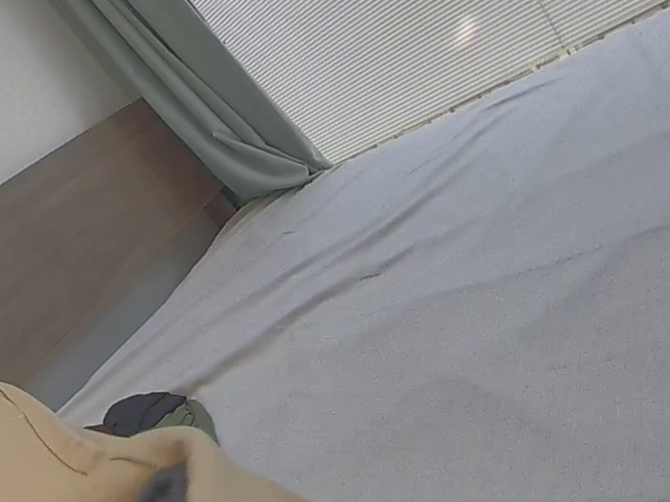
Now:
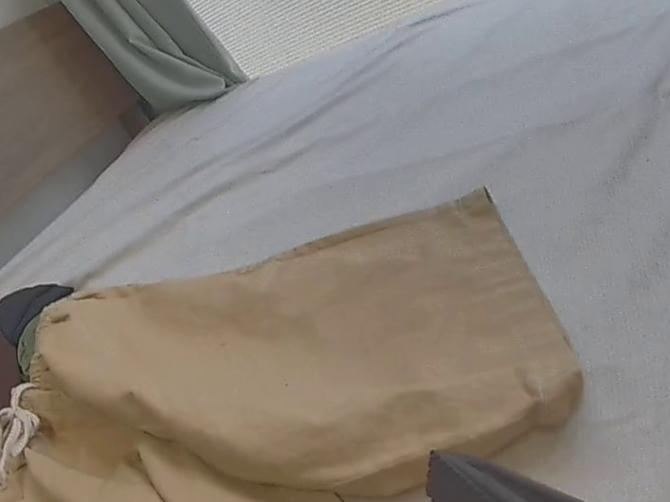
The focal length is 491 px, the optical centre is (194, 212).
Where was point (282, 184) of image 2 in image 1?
[387, 290]
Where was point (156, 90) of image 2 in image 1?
[241, 180]
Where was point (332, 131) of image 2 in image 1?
[429, 230]
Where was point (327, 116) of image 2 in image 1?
[421, 213]
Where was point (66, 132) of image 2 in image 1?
[156, 224]
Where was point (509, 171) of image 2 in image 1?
[613, 283]
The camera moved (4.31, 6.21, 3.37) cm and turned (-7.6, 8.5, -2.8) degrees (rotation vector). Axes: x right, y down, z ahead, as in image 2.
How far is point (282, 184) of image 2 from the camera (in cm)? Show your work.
Match in image 1: (387, 290)
Lens distortion: too large to triangulate
Depth by eye ≈ 60.9 cm
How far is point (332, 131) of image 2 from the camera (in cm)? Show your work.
Match in image 1: (429, 230)
Lens distortion: too large to triangulate
Depth by eye ≈ 66.9 cm
